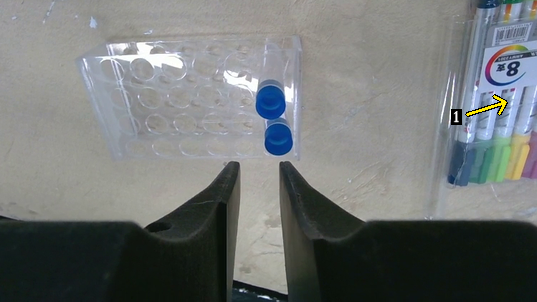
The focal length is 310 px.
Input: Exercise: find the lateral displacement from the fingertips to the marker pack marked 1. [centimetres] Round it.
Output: 16 centimeters right
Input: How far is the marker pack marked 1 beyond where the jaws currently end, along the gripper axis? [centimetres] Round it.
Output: 6 centimeters
